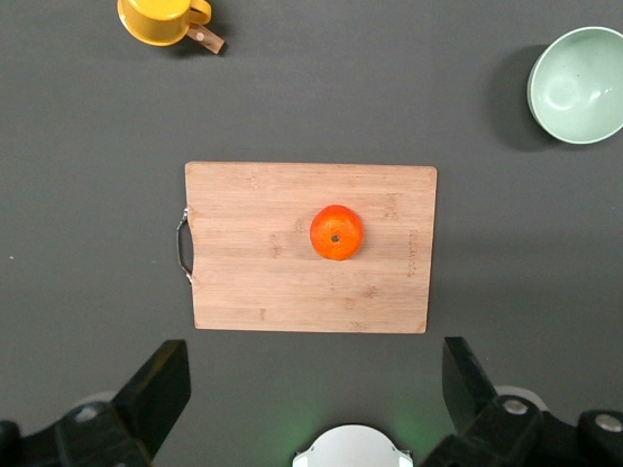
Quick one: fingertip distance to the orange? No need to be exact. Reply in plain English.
Measured at the fingertips, my distance to the orange is 371 millimeters.
